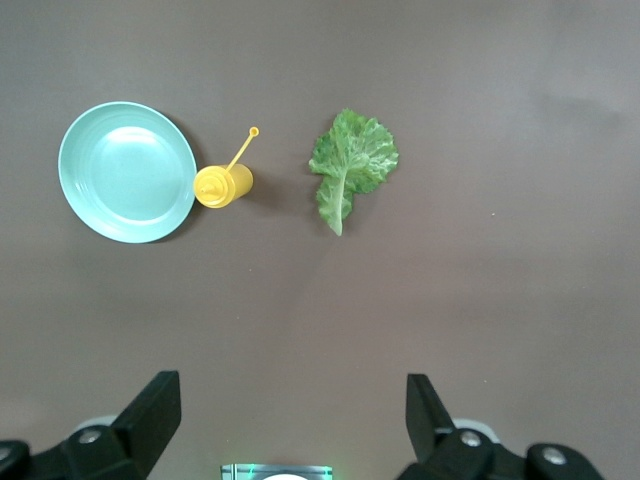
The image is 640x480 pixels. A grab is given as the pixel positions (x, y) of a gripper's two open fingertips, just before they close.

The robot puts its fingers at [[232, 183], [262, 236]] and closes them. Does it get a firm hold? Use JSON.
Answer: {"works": false, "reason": "finger_hits_object"}

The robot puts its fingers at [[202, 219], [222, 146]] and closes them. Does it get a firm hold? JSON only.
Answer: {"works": true}

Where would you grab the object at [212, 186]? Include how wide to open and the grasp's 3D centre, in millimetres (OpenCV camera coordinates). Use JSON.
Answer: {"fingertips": [[207, 156], [234, 212]], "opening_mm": 72, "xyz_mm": [-119, -67, 453]}

